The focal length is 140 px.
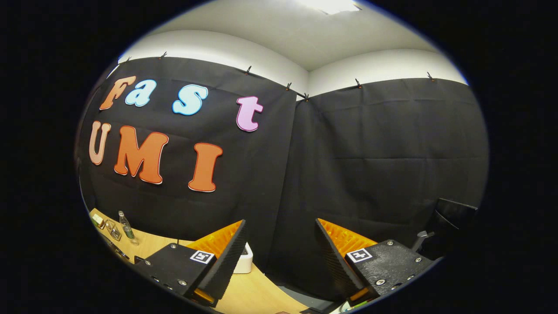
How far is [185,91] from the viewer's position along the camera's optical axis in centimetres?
56.2

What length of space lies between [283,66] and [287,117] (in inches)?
71.17

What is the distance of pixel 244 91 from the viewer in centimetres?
78.4

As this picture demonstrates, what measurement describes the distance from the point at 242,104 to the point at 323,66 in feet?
7.275

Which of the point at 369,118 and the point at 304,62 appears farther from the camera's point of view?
the point at 304,62

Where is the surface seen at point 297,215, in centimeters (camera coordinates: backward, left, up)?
(-85.1, -11.5, -41.0)

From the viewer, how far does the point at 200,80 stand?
2.034ft

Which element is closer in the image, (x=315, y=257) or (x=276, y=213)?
(x=315, y=257)

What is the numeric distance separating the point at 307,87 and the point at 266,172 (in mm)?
2126

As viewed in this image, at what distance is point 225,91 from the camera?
71.0 cm

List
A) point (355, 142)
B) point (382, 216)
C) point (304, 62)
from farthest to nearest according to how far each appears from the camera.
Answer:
point (304, 62), point (355, 142), point (382, 216)

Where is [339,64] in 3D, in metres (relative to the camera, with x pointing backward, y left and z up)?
(-1.637, -0.998, 1.811)

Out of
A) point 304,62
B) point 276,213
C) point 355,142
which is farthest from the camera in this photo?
point 304,62

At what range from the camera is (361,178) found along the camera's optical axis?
2.081 feet

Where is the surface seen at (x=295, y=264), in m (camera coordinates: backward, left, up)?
(-0.742, -0.112, -0.869)

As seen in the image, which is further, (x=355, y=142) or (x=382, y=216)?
(x=355, y=142)

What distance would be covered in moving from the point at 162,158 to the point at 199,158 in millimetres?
215

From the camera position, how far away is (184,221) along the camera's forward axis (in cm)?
59.7

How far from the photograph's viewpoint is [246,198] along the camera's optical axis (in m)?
0.824

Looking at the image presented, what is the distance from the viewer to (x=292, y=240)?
0.820 m

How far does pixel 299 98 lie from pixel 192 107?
84.3cm

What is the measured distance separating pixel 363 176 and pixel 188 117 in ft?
3.221

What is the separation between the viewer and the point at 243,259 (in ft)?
1.320
